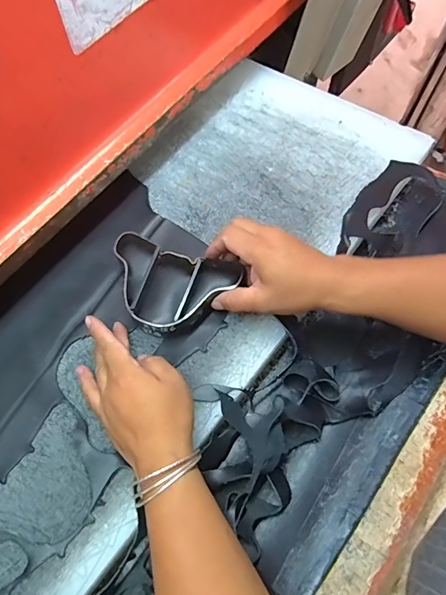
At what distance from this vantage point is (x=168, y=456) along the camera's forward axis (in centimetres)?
31.6

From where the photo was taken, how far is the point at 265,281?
38.6 cm

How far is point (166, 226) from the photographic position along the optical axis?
492 mm

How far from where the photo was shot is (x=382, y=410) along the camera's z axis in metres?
0.411

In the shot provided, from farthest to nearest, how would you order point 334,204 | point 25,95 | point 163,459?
point 334,204 → point 25,95 → point 163,459

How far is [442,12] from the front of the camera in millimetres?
1466

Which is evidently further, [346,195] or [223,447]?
[346,195]

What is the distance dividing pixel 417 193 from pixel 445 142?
166.2 cm

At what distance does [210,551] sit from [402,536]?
18.5 centimetres

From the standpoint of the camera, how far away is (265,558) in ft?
1.165

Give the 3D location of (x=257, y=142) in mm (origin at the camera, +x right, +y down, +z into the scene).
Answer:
(43, -203, 556)

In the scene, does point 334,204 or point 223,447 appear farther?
point 334,204

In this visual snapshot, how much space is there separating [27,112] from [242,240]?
8.75 inches

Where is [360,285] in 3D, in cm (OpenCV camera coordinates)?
(12.0, -1.0, 37.5)

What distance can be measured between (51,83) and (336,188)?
0.335 metres

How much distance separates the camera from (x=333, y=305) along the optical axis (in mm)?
385

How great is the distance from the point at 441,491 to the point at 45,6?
0.513 meters

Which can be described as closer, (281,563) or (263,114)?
(281,563)

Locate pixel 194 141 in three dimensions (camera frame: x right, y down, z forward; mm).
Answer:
(-40, -207, 556)

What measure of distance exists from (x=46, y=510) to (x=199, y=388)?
0.175 meters

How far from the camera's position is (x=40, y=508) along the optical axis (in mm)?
347

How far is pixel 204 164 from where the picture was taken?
537 mm

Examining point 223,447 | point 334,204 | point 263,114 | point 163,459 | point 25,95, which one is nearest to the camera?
point 163,459
